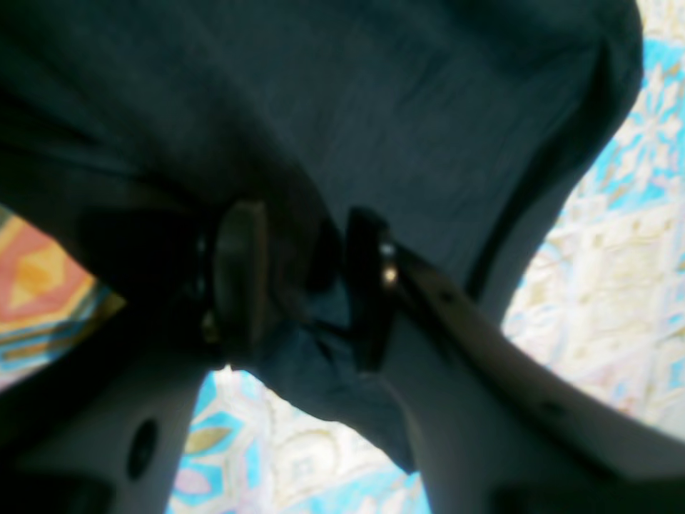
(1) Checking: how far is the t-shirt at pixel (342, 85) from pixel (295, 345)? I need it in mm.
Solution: 88 mm.
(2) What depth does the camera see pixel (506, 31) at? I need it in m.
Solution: 0.159 m.
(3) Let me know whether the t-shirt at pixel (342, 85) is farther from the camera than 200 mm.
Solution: No.
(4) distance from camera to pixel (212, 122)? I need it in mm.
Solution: 102 mm.
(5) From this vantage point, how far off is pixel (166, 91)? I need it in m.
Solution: 0.097 m.
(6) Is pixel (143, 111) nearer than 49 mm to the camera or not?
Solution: No.
